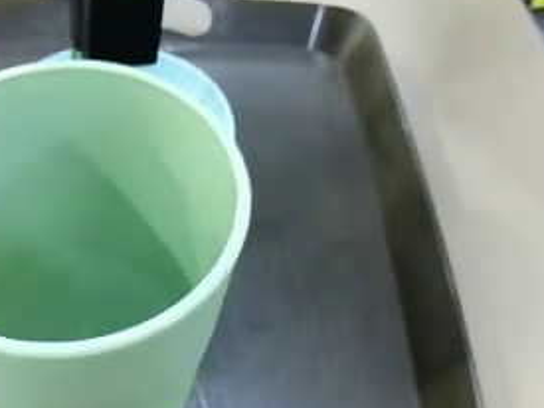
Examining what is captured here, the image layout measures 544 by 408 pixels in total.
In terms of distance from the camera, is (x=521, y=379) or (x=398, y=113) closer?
(x=521, y=379)

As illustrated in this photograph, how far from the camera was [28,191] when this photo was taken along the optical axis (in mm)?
204

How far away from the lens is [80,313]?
256mm

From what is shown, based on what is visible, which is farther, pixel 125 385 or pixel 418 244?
pixel 418 244

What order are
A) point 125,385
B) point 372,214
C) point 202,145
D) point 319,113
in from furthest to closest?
point 319,113, point 372,214, point 202,145, point 125,385

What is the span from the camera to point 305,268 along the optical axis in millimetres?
352

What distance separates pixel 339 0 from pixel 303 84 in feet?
0.355

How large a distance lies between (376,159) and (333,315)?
10.3 centimetres

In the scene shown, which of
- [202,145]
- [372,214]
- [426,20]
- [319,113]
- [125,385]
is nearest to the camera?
[125,385]

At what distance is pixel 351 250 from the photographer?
364mm

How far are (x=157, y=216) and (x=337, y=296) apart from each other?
0.491ft

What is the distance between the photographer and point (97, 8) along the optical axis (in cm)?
23.5

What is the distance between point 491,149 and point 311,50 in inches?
5.11

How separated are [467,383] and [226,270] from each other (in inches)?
7.38

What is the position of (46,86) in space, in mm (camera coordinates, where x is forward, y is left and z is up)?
(184, 59, 32)

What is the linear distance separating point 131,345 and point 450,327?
21.4 centimetres

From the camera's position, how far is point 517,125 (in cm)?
45.7

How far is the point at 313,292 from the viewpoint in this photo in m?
0.344

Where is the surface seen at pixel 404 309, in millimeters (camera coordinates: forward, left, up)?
(344, -65, -50)

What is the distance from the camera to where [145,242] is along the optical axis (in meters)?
0.228

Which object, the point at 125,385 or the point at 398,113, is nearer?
the point at 125,385

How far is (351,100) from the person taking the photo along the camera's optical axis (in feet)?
1.426

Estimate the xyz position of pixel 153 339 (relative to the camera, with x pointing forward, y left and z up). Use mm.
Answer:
(138, 23, -27)
